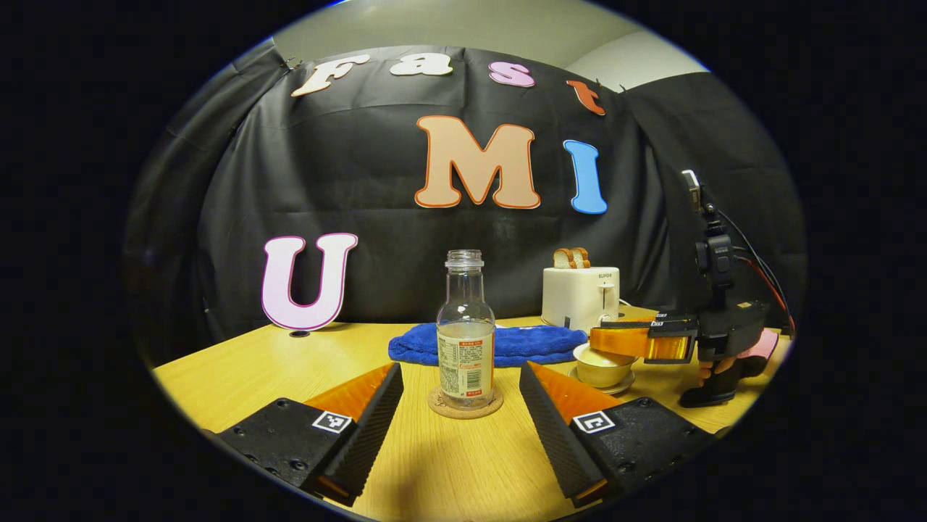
### Would the bottle at (465, 321) make it through a 30 mm-wide passage? Write 1 for yes and 0 for no.
0

### Quick one: the round coaster at (436, 403) or the blue towel at (542, 345), which is farther out from the camera?
The blue towel.

